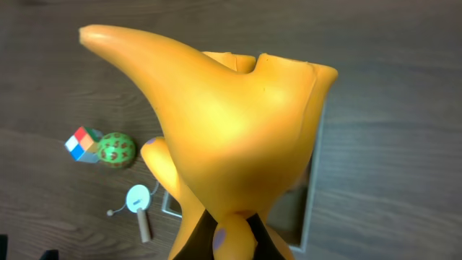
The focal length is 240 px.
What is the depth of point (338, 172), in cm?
36.1
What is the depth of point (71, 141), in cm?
45.8
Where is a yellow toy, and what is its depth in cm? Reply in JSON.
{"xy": [236, 105], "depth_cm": 7.4}
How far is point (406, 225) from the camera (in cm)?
32.0
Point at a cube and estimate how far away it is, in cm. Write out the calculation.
Pixel: (81, 144)
Edges: (80, 161), (86, 127)
Apparent size = √((86 − 80)² + (161 − 127)²) = 35 px
True size ≈ 6.7 cm
Distance from the camera = focal length × true size / apparent size = 240 × 6.7 / 35 = 45.9 cm
